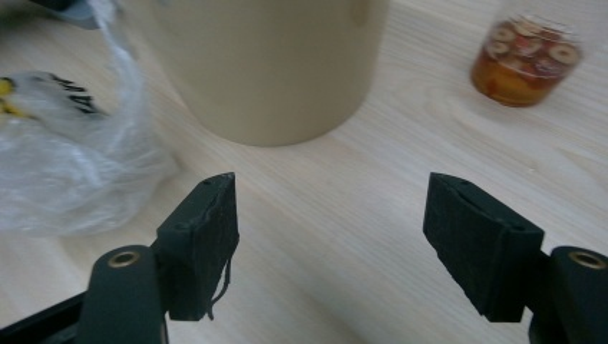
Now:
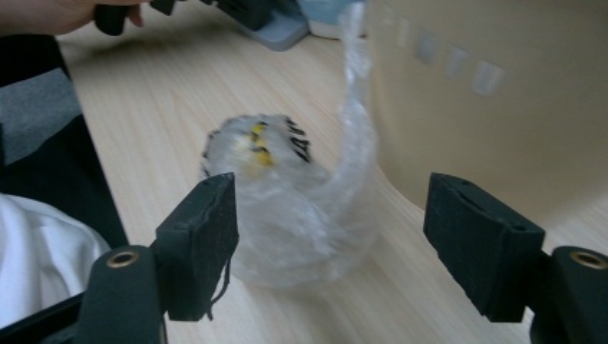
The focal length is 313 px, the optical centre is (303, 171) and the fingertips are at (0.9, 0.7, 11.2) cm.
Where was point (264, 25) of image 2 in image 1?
[71, 4]
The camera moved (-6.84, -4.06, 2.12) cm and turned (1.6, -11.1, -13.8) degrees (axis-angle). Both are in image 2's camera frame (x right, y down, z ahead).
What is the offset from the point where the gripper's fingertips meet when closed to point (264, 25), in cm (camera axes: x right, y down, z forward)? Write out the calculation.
Same point in image 1: (71, 4)
Lens distortion: small
Corrected for the turn = (71, 4) rotated by (-1.6, 11.1, 13.8) degrees = (194, -7)
Shift in x = 194 − 264 = -70 px
Pixels from centre = 194 − 303 = -109 px
Depth = (focal length × move right − pixels from centre × move ahead) / shift = (313 × (-6.84) − (-109) × 2.12) / (-70) = (-2140.92 − (-231.08)) / (-70) = -1909.84 / (-70) = 27.3 cm
Right of the camera ≈ -3.4 cm
Down from the camera ≈ -12.9 cm
Offset = (right, down, depth) − fingertips = (-3.4, -12.9, 27.3) − (0.9, 0.7, 11.2) = (-4.3, -13.6, 16.1) cm
Between the fingers? no
